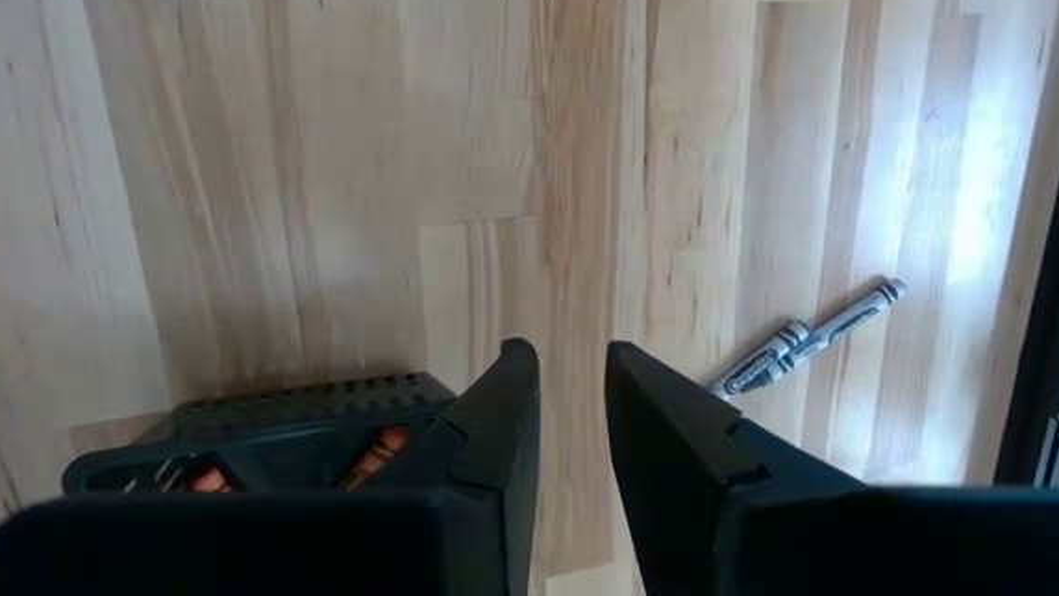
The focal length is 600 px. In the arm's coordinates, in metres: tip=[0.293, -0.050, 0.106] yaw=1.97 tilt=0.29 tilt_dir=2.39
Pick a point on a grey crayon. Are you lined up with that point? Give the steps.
Grey crayon: pixel (791, 335)
Going straight down, the gripper lands at: (468, 238)
Gap right in the image ≈ 0.144 m
Gap up in the image ≈ -0.051 m
Image right, in the arm's axes = (cos(yaw), sin(yaw)) = (cos(1.97), sin(1.97)) = (-0.389, 0.921)
Image up, in the arm's axes = (-sin(yaw), cos(yaw)) = (-0.921, -0.389)
Move = gap right × image right + gap up × image up = 0.144 × (-0.389, 0.921) + (-0.051) × (-0.921, -0.389) = (-0.009, 0.152) m
New position = tip + move = (0.293, -0.050) + (-0.009, 0.152) = (0.284, 0.102) m
Length of the move = √((-0.009)² + 0.152²) = 0.152 m
Lined up (within 0.02 m)? 0.152 ≥ 0.02, so no
